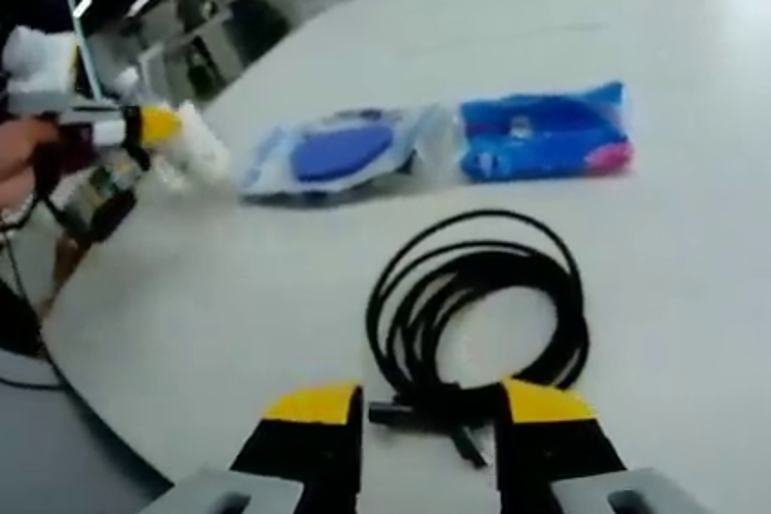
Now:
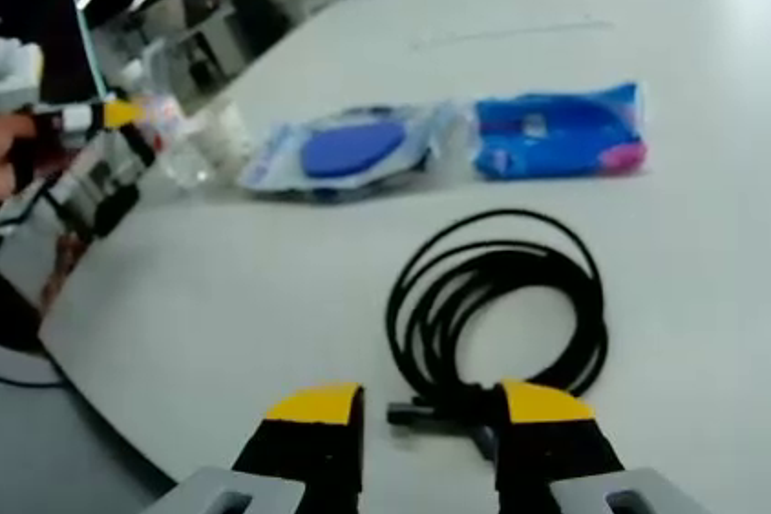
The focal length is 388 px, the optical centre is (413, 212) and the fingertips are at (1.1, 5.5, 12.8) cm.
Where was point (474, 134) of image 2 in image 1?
[459, 136]
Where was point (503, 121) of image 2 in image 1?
[489, 123]
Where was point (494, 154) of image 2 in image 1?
[479, 156]
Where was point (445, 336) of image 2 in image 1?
[426, 337]
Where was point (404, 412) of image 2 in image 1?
[384, 411]
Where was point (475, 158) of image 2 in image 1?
[461, 160]
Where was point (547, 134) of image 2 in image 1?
[533, 135]
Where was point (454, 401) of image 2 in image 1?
[432, 400]
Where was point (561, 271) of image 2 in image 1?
[543, 271]
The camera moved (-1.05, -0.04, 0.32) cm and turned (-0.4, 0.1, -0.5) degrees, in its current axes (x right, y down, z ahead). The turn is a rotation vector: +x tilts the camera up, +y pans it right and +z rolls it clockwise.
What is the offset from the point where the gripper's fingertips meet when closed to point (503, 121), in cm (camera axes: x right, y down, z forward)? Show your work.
In image 1: (489, 123)
Lens distortion: too large to triangulate
Depth ≈ 28.5 cm
Right of the camera ≈ 6.8 cm
Down from the camera ≈ -6.9 cm
Offset = (right, down, depth) - fingertips = (6.8, -6.9, 28.5) - (1.1, 5.5, 12.8) = (5.7, -12.4, 15.7) cm
If I closed now, would that point be between the fingertips? no
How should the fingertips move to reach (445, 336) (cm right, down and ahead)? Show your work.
In image 1: (426, 337)
Lens distortion: small
With the camera's turn undone = (426, 337) rotated by (0.4, -0.1, 0.5) degrees = (424, 334)
Shift in x = 424 - 445 = -21 px
Pixels from centre = 424 - 413 = 11 px
Depth = (focal length × move right - pixels from centre × move ahead) / shift = (388 × (-1.05) - 11 × 0.32) / (-21) = (-407.4 - 3.52) / (-21) = -410.92 / (-21) = 19.6 cm
Right of the camera ≈ 1.6 cm
Down from the camera ≈ 6.5 cm
Offset = (right, down, depth) - fingertips = (1.6, 6.5, 19.6) - (1.1, 5.5, 12.8) = (0.5, 1.0, 6.8) cm
If I closed now, would that point be between the fingertips? no
